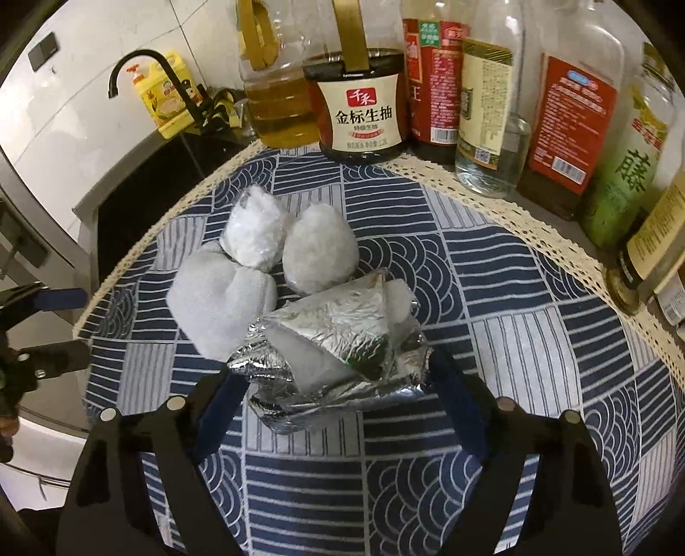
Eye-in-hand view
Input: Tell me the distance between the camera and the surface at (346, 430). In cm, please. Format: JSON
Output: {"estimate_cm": 13.1}
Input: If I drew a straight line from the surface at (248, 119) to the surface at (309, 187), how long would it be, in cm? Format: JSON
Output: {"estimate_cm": 22.0}
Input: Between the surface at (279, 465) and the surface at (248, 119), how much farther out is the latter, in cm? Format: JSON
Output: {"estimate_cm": 21.5}
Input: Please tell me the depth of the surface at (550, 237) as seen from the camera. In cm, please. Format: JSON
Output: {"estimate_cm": 16.7}
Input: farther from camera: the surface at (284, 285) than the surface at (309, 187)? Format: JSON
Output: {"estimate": false}
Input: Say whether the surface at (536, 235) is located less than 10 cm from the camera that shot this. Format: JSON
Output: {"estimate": false}
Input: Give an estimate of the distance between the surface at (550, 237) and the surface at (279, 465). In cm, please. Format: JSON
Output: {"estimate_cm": 26.1}
